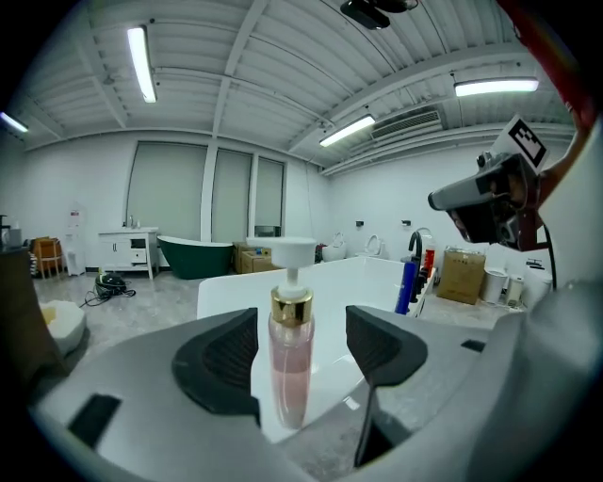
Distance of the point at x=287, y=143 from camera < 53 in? No
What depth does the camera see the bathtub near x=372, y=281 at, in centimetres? Depth: 134.3 cm.
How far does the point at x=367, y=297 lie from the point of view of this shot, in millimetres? Approximately 1316 mm.
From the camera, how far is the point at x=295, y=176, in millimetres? I'd say 3783 mm.
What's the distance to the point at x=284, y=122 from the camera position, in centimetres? Roughly 242.8 cm.
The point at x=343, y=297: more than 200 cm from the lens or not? No
